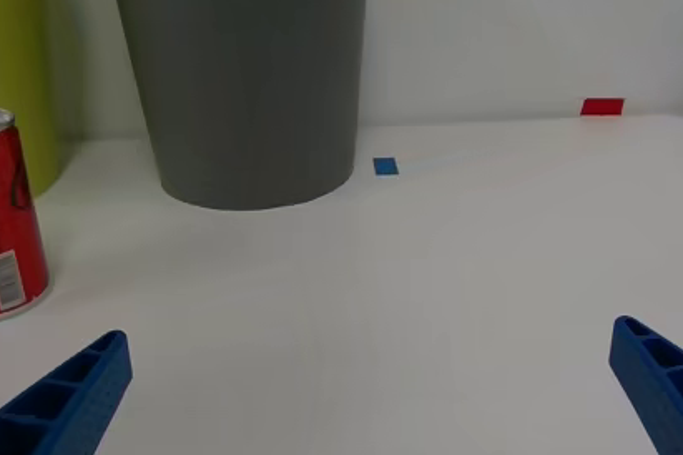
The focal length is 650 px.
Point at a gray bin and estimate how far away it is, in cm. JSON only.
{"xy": [243, 35], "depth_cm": 41.6}
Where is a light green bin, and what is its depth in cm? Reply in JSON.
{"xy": [5, 19], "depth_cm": 44.0}
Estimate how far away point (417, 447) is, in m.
0.266
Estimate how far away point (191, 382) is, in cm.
30.2
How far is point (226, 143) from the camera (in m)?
0.447
